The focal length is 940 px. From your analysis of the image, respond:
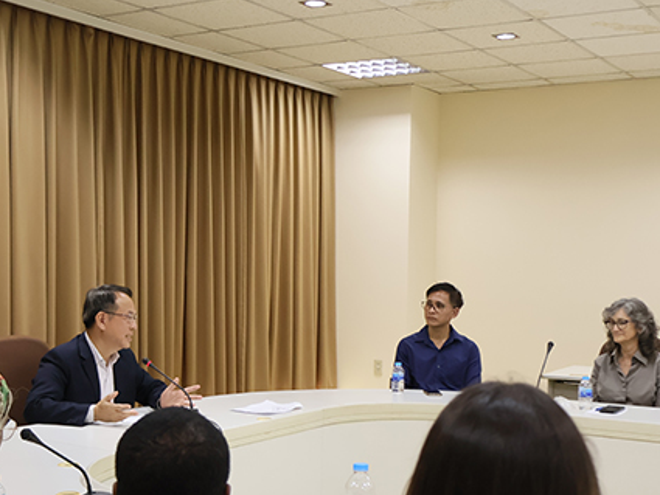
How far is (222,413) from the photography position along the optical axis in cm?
372

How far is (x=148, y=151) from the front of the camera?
5.55 metres

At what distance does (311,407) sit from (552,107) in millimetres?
3859

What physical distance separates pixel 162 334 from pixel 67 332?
0.77 m

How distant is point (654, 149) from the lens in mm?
6552

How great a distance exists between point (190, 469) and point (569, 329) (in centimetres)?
582

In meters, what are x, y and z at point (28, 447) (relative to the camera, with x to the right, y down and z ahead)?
(-0.96, 0.64, 2.97)

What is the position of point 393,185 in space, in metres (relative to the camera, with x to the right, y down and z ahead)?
(0.47, -0.46, 6.97)

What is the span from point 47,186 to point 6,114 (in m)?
0.44

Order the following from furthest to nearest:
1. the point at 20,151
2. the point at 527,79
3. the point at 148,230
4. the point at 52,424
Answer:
the point at 527,79 > the point at 148,230 > the point at 20,151 > the point at 52,424

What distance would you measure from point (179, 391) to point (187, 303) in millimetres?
2448

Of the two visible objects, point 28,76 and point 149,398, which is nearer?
point 149,398

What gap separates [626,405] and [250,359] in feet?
9.60

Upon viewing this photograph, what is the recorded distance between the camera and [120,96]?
5315 millimetres

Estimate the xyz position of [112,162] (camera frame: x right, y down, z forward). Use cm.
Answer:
(-123, -48, 532)

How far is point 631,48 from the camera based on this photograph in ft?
18.5

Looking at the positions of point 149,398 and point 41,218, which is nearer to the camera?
point 149,398

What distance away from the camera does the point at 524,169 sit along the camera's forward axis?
7.05 m

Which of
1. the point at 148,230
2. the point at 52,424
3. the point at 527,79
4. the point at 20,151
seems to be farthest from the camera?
the point at 527,79

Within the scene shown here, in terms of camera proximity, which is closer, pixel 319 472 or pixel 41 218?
pixel 319 472

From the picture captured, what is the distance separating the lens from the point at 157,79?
5.62 meters

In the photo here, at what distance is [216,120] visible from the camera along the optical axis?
6.12 meters

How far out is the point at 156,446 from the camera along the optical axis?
1.35 meters
